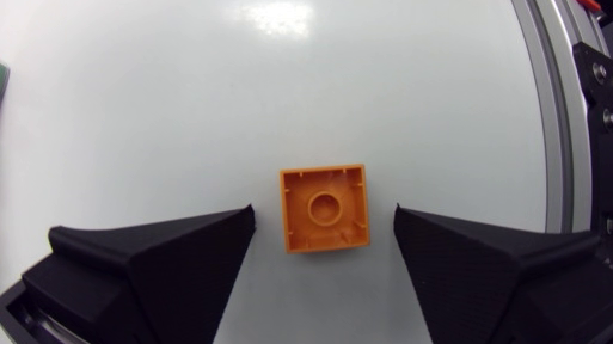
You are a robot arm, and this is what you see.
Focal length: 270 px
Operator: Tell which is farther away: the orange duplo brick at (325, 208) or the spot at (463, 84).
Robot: The spot at (463, 84).
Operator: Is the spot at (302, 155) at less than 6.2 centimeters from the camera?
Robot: No.
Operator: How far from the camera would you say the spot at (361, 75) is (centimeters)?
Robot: 12 centimeters.
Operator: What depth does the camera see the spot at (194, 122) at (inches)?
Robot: 5 inches.
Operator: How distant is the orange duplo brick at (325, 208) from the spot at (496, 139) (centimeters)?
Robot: 11 centimeters.
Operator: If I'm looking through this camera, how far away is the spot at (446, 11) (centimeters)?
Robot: 13 centimeters.
